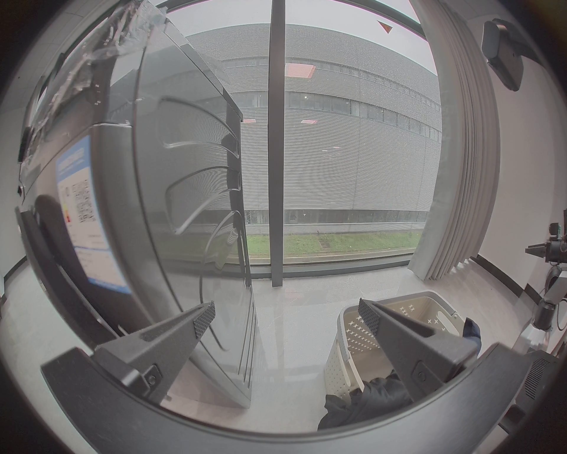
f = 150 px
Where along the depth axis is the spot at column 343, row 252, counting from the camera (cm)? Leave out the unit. 102.5
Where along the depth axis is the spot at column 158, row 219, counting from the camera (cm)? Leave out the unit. 10.2
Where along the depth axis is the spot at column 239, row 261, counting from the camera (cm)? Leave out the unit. 38.1
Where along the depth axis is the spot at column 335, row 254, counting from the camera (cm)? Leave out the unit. 102.9
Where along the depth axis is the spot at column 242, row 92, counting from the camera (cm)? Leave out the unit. 59.8
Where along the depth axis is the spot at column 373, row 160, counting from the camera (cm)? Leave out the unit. 79.3
